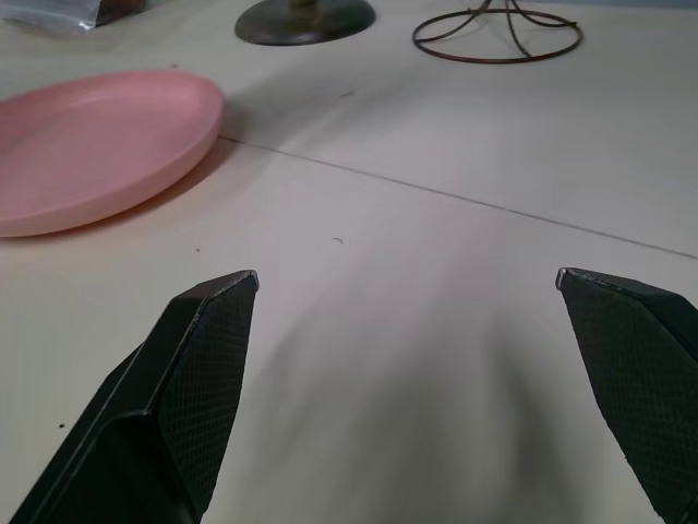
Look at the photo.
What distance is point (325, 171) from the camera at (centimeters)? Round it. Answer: around 27 cm
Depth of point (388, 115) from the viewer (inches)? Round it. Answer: around 13 in
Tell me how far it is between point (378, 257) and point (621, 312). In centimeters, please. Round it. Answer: around 14 cm
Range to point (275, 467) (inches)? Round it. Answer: around 5 in
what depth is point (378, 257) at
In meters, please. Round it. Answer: around 0.21 m
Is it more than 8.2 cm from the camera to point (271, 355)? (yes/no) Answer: yes
